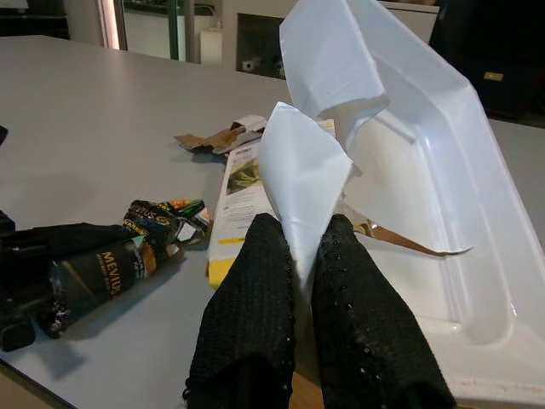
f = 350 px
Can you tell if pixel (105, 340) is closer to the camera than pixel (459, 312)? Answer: no
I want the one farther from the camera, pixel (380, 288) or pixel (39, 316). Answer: pixel (39, 316)
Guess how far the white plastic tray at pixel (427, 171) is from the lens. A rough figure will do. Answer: 19 cm
